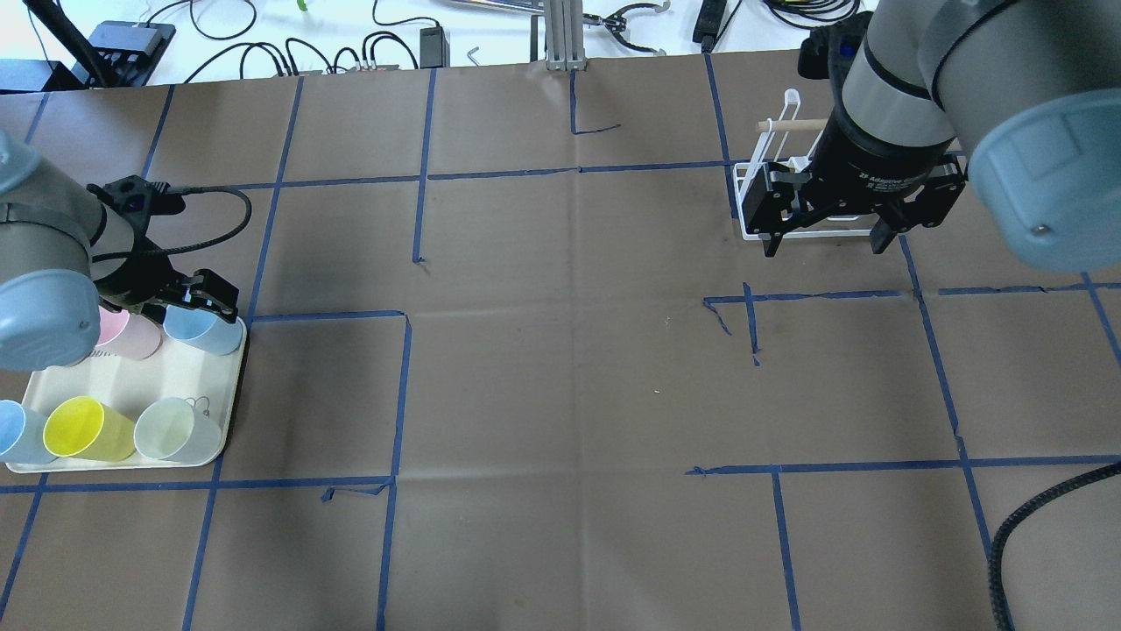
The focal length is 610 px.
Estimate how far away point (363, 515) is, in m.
0.778
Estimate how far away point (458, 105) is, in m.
1.048
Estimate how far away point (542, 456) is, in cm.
79.7
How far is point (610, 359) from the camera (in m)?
0.845
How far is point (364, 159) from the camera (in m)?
1.016
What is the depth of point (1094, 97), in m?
0.221
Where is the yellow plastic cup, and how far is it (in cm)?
(79, 427), 80.7 cm
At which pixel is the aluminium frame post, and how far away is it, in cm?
(564, 47), 102.7 cm
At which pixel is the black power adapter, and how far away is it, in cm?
(433, 46), 120.8 cm
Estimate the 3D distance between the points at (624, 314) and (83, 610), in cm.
77.7
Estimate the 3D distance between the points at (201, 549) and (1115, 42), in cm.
94.5
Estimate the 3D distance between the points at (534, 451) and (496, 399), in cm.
9.0
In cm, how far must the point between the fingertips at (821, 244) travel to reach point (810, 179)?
10.5
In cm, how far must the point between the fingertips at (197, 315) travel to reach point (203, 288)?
11.9
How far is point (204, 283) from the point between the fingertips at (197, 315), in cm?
12.0
